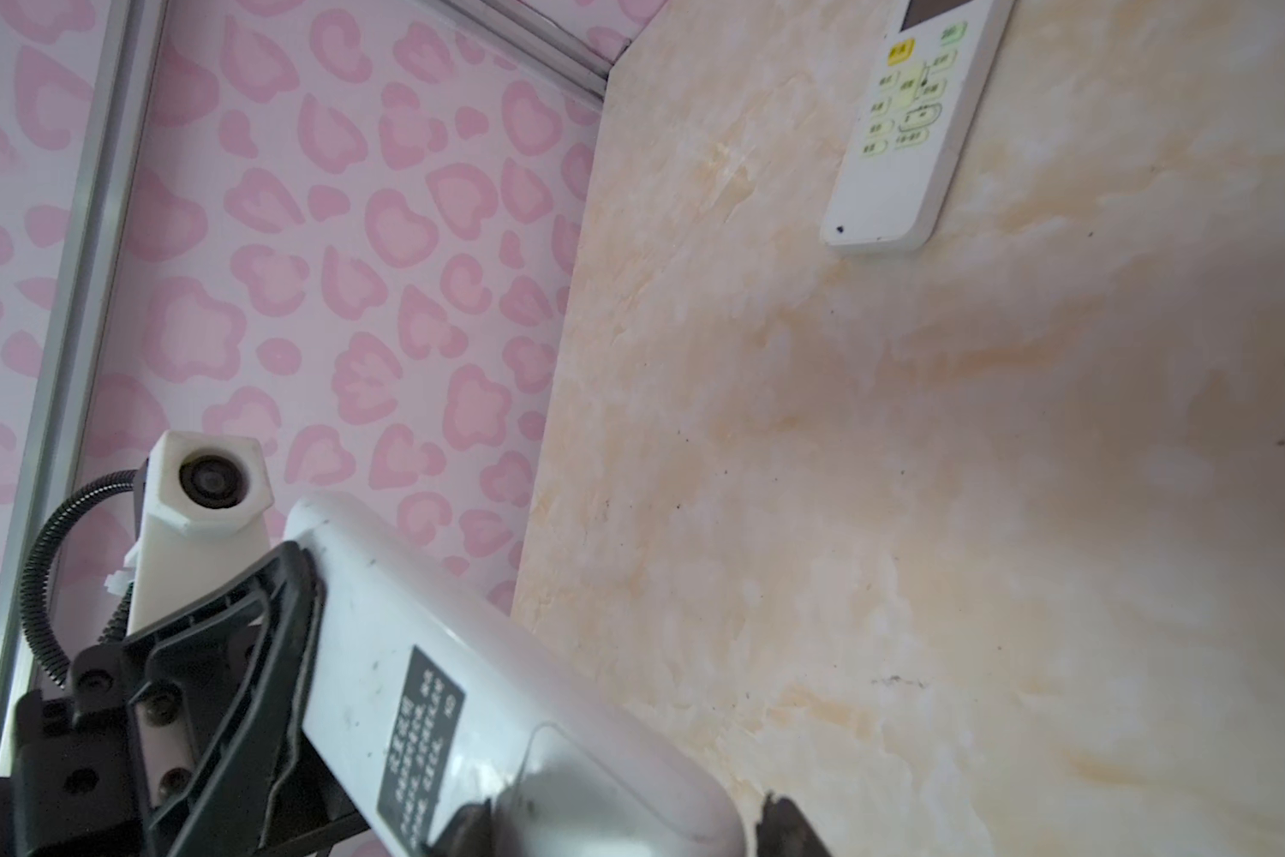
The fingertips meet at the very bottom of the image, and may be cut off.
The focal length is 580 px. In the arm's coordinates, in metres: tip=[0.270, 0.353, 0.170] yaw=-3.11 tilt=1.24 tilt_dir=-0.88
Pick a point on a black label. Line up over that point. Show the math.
Black label: pixel (429, 710)
Spot straight below the gripper: (614, 835)
Error right in the image ~ -0.024 m
Error up in the image ~ 0.019 m
Image right, in the arm's axes = (cos(yaw), sin(yaw)) = (cos(-3.11), sin(-3.11)) = (-1.000, -0.032)
Image up, in the arm's axes = (-sin(yaw), cos(yaw)) = (0.032, -1.000)
Move = error right * image right + error up * image up = -0.024 * (-1.000, -0.032) + 0.019 * (0.032, -1.000) = (0.025, -0.018) m
Goal = tip + move = (0.270, 0.353) + (0.025, -0.018) = (0.295, 0.335) m
Distance to move = sqrt(0.025**2 + (-0.018)**2) = 0.031 m
Lined up before the move (within 0.02 m)? 0.031 >= 0.02, so no
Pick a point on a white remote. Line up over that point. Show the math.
White remote: pixel (943, 35)
Spot straight below the gripper: (614, 835)
Error right in the image ~ 0.025 m
Error up in the image ~ 0.267 m
Image right, in the arm's axes = (cos(yaw), sin(yaw)) = (cos(-3.11), sin(-3.11)) = (-1.000, -0.032)
Image up, in the arm's axes = (-sin(yaw), cos(yaw)) = (0.032, -1.000)
Move = error right * image right + error up * image up = 0.025 * (-1.000, -0.032) + 0.267 * (0.032, -1.000) = (-0.016, -0.268) m
Goal = tip + move = (0.270, 0.353) + (-0.016, -0.268) = (0.254, 0.085) m
Distance to move = sqrt((-0.016)**2 + (-0.268)**2) = 0.268 m
Lined up before the move (within 0.02 m)? 0.268 >= 0.02, so no
